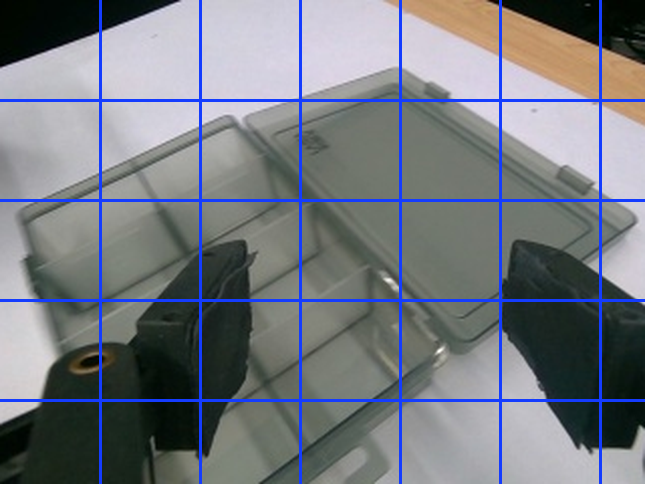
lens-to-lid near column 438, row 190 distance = 11 inches.
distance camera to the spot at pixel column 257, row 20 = 17 inches.
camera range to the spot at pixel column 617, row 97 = 13 inches.
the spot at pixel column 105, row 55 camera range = 17 inches.
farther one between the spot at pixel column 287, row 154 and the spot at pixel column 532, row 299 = The spot at pixel column 287, row 154.
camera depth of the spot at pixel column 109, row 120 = 14 inches.
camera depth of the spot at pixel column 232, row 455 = 8 inches.
